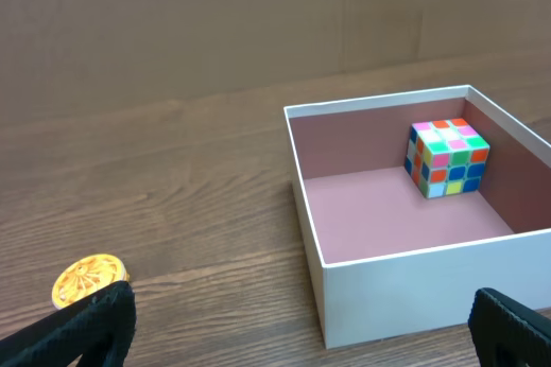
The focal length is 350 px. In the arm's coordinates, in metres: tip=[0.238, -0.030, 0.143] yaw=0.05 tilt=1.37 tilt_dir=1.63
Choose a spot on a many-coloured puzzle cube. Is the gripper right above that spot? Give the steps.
Many-coloured puzzle cube: pixel (448, 150)
Going straight down, the gripper lands: below the image
Gap right in the image ~ 0.129 m
Gap up in the image ~ 0.212 m
Image right, in the arm's axes = (cos(yaw), sin(yaw)) = (cos(0.05), sin(0.05)) = (0.999, 0.050)
Image up, in the arm's axes = (-sin(yaw), cos(yaw)) = (-0.050, 0.999)
Move = gap right * image right + gap up * image up = 0.129 * (0.999, 0.050) + 0.212 * (-0.050, 0.999) = (0.118, 0.218) m
New position = tip + move = (0.238, -0.030) + (0.118, 0.218) = (0.356, 0.188) m
Distance to move = sqrt(0.118**2 + 0.218**2) = 0.248 m
Lined up (within 0.02 m)? 0.248 >= 0.02, so no
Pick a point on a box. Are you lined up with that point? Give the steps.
Box: pixel (521, 238)
Going straight down, the gripper lands: below the image
Gap right in the image ~ 0.117 m
Gap up in the image ~ 0.074 m
Image right, in the arm's axes = (cos(yaw), sin(yaw)) = (cos(0.05), sin(0.05)) = (0.999, 0.050)
Image up, in the arm's axes = (-sin(yaw), cos(yaw)) = (-0.050, 0.999)
Move = gap right * image right + gap up * image up = 0.117 * (0.999, 0.050) + 0.074 * (-0.050, 0.999) = (0.113, 0.080) m
New position = tip + move = (0.238, -0.030) + (0.113, 0.080) = (0.351, 0.050) m
Distance to move = sqrt(0.113**2 + 0.080**2) = 0.138 m
Lined up (within 0.02 m)? 0.138 >= 0.02, so no
